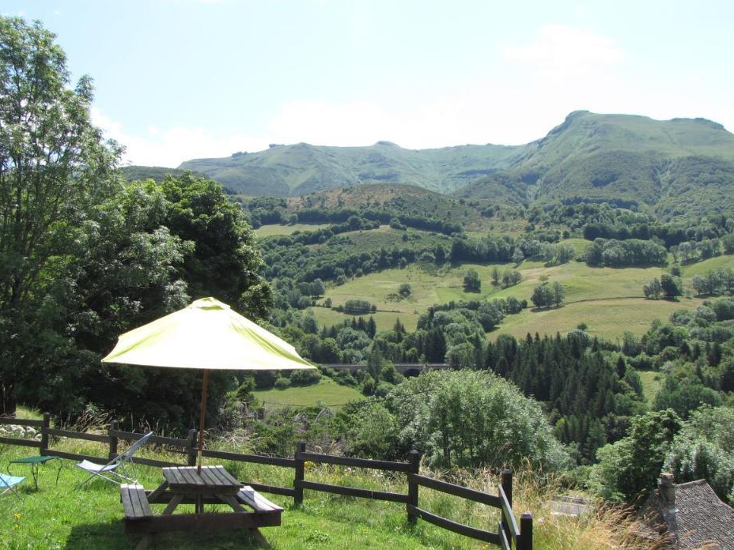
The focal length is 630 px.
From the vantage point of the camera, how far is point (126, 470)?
909 cm

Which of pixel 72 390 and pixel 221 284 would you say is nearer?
pixel 72 390

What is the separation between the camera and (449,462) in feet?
104

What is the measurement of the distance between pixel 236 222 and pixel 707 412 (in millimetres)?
36773

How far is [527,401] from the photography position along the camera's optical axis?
120ft

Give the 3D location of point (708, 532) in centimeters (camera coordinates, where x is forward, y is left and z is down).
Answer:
(2213, -1173, 889)

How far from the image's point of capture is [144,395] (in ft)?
68.6

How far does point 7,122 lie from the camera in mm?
15215

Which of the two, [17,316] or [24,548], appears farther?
[17,316]

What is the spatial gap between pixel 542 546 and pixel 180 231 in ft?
63.7

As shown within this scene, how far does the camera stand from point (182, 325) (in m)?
6.50

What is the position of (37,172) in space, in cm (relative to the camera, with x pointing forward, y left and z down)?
(1573, 836, -259)

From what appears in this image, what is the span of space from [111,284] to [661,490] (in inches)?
754

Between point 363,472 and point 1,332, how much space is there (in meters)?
9.81

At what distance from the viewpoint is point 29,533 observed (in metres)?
5.95

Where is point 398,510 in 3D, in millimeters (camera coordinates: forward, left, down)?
(8228, -404, 3093)

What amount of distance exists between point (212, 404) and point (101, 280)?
24.8 feet

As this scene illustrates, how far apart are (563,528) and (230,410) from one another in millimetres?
23031

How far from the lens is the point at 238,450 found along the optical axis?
14.4 metres

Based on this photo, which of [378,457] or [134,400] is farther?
[378,457]

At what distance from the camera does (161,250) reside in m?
17.9

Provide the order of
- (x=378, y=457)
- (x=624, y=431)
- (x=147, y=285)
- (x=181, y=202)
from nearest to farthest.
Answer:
(x=147, y=285) → (x=181, y=202) → (x=378, y=457) → (x=624, y=431)

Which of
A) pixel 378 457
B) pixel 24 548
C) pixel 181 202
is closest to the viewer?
pixel 24 548
